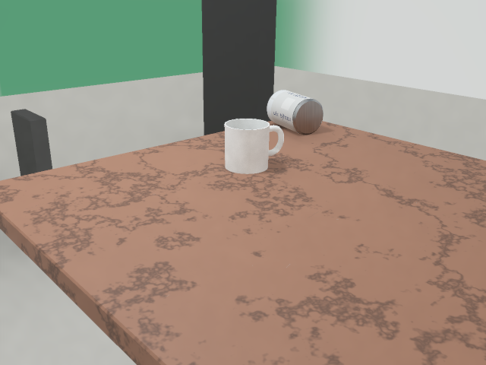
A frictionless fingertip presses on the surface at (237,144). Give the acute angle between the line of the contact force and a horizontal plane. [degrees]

1 degree

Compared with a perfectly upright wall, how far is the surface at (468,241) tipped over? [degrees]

90 degrees

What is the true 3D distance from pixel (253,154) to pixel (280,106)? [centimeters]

27.0 cm

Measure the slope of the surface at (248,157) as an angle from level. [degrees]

89 degrees

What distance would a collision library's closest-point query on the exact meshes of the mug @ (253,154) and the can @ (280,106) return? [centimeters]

15.1 cm

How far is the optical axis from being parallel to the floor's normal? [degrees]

69 degrees

